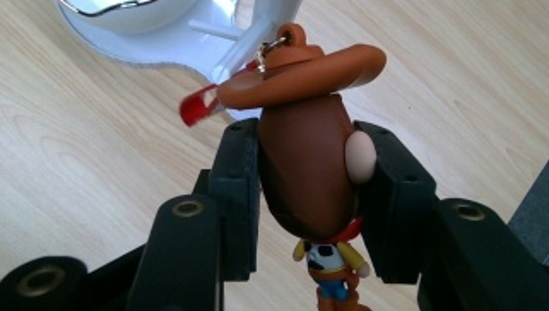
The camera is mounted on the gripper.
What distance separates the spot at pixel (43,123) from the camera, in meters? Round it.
The camera is 0.33 m from the spot at pixel (43,123).

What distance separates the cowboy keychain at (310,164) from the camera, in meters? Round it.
The camera is 0.09 m from the cowboy keychain at (310,164).

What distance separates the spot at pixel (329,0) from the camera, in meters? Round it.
The camera is 0.37 m from the spot at pixel (329,0).

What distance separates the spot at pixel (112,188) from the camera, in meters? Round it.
The camera is 0.33 m from the spot at pixel (112,188).

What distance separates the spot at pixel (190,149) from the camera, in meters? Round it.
The camera is 0.34 m from the spot at pixel (190,149).

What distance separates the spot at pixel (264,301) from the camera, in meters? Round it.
The camera is 0.35 m from the spot at pixel (264,301).

